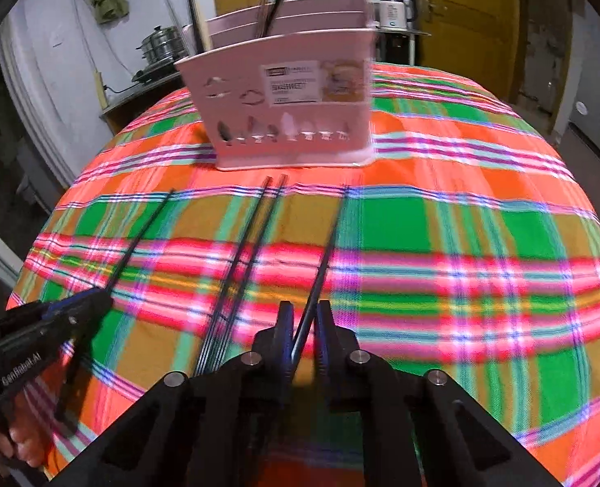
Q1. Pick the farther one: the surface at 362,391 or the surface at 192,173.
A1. The surface at 192,173.

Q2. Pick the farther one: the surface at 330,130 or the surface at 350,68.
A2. The surface at 330,130.

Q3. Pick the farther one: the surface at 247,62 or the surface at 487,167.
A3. The surface at 487,167.

